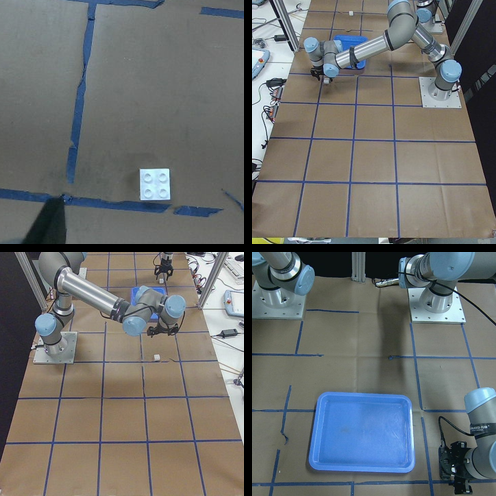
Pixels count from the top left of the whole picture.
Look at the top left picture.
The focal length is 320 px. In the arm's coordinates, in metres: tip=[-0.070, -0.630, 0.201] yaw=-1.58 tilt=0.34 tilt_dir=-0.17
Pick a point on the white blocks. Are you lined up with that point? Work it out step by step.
White blocks: pixel (156, 183)
Going straight down, the gripper lands at: (139, 183)
Error right in the picture ≈ 0.018 m
Error up in the picture ≈ 0.000 m
Picture right, in the arm's axes = (cos(yaw), sin(yaw)) = (cos(-1.58), sin(-1.58)) = (-0.009, -1.000)
Picture up, in the arm's axes = (-sin(yaw), cos(yaw)) = (1.000, -0.009)
Move = error right × picture right + error up × picture up = 0.018 × (-0.009, -1.000) + 0.000 × (1.000, -0.009) = (0.000, -0.018) m
Goal = tip + move = (-0.070, -0.630) + (0.000, -0.018) = (-0.070, -0.648) m
Distance to move = √(0.000² + (-0.018)²) = 0.018 m
Lined up (within 0.02 m)? 0.018 < 0.02, so yes
